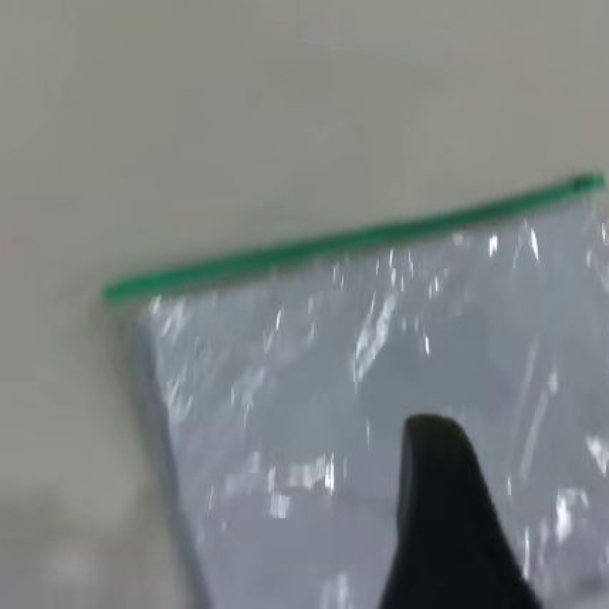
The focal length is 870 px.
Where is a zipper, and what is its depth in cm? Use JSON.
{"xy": [347, 244], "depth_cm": 45.8}
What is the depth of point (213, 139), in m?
0.47
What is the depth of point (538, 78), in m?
0.50
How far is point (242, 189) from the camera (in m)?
0.47
